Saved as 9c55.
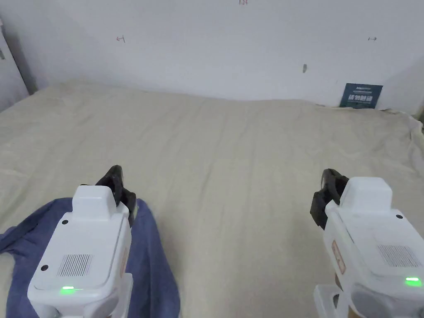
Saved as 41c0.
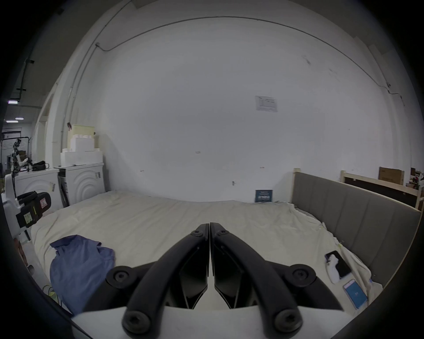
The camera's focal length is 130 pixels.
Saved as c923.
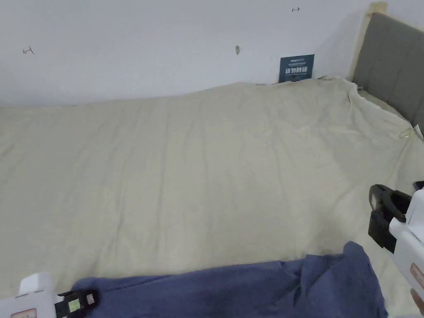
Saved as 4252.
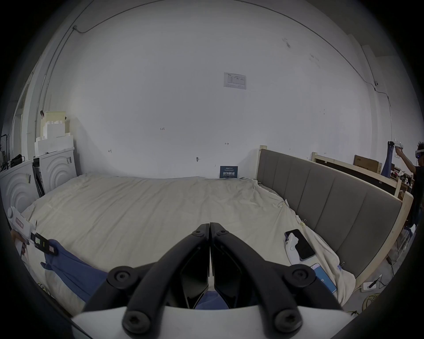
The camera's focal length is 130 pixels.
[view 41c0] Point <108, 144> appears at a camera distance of 1.272 m.
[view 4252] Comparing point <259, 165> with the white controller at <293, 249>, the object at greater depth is point <259, 165>.
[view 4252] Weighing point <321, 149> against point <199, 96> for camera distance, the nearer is point <199, 96>.
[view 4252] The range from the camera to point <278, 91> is 1.044 m.
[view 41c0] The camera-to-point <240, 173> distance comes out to 1.149 m.
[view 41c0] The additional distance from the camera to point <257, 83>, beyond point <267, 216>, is 0.237 m.
